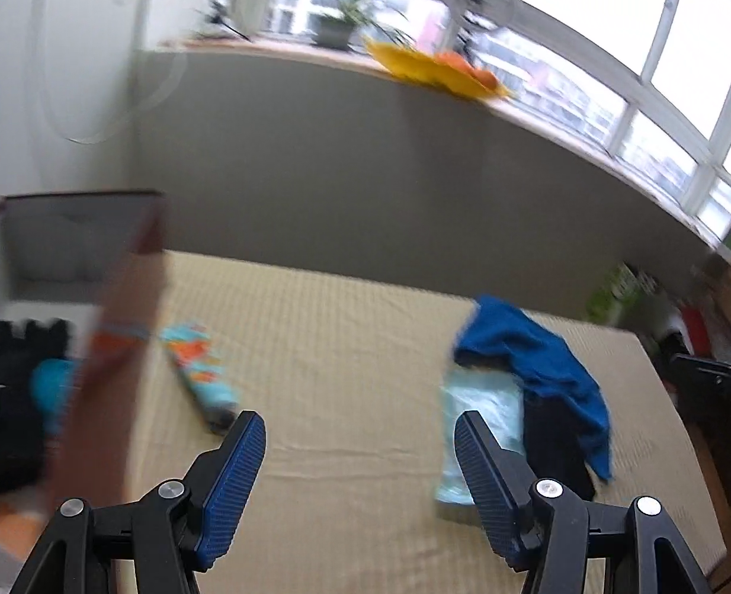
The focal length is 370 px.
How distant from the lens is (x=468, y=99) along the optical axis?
0.556m

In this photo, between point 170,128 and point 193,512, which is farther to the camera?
point 170,128

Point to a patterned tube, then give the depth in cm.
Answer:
(202, 379), 24.2 cm

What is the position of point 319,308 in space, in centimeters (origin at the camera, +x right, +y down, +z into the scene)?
(-4.5, 1.1, 35.5)

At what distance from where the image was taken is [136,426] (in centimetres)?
20.9

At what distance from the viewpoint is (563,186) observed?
649 mm

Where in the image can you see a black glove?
(6, 367)

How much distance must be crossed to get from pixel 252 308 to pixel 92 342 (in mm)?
190

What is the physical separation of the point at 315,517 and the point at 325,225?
1.849 ft

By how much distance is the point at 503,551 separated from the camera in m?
0.064

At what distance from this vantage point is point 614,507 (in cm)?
6.4

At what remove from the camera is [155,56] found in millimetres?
448

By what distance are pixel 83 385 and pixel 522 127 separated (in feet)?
2.315

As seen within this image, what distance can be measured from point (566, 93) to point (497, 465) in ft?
5.269

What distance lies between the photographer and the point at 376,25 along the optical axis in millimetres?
976

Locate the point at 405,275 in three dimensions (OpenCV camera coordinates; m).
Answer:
(0.085, -0.046, 0.777)

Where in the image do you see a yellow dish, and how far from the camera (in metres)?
[439, 74], 0.512 metres

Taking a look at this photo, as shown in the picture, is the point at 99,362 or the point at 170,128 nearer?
the point at 99,362

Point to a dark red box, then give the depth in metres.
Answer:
(125, 355), 0.193 metres

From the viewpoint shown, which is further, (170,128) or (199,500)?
(170,128)

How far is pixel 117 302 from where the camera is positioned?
0.580 feet
